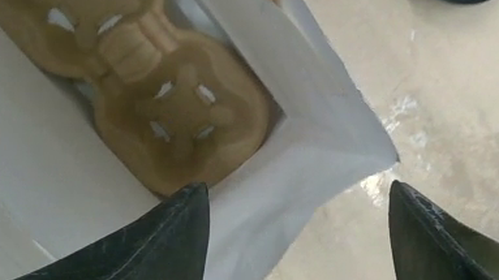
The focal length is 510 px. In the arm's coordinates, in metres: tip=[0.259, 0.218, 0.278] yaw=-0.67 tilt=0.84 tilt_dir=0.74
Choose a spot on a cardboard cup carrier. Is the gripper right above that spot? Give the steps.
Cardboard cup carrier: pixel (124, 78)
Going straight down, the gripper lands at: (246, 140)
Offset right in the image ~ -0.083 m
Offset up in the image ~ 0.042 m
Image right, in the arm's axes = (cos(yaw), sin(yaw)) = (cos(-0.67), sin(-0.67)) = (0.784, -0.621)
Image up, in the arm's axes = (-sin(yaw), cos(yaw)) = (0.621, 0.784)
Move = offset right * image right + offset up * image up = -0.083 * (0.784, -0.621) + 0.042 * (0.621, 0.784) = (-0.039, 0.084) m
New position = tip + move = (0.259, 0.218) + (-0.039, 0.084) = (0.220, 0.302) m
Length of the move = sqrt((-0.039)**2 + 0.084**2) = 0.093 m
Lined up (within 0.02 m)? 0.093 >= 0.02, so no
